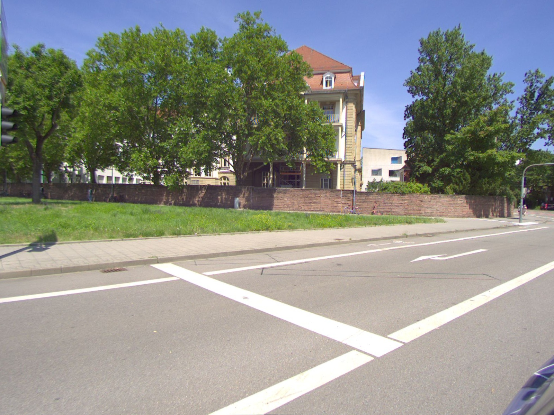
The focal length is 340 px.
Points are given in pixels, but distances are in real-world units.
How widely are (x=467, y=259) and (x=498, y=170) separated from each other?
106 feet

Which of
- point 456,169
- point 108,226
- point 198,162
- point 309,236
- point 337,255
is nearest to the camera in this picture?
point 337,255

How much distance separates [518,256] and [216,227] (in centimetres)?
1004

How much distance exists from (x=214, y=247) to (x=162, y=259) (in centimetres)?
199

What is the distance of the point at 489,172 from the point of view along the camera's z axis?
36337mm

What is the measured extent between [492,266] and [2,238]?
12.7 meters

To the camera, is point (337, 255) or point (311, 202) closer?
point (337, 255)

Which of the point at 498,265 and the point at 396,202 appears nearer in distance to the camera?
the point at 498,265

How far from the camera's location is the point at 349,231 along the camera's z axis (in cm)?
1582

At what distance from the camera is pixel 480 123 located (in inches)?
1413

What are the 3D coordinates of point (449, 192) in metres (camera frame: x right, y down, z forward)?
(21.26, -1.77, 42.85)

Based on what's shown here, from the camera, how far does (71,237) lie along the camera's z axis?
9.88 meters

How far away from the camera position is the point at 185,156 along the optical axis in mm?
31638

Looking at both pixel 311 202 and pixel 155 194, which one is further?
pixel 155 194

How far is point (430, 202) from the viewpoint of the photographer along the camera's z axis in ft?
113

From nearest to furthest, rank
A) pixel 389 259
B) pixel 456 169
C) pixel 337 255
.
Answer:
pixel 389 259
pixel 337 255
pixel 456 169

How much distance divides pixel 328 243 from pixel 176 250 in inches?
222

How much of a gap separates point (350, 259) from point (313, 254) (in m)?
1.19

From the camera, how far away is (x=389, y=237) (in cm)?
1515

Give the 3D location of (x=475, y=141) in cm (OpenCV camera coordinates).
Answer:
(2113, -679, 3711)

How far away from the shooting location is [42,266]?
22.3 ft

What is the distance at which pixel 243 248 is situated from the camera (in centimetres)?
998

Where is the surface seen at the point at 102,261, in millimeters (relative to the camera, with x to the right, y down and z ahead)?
(-3858, 1150, 7501)
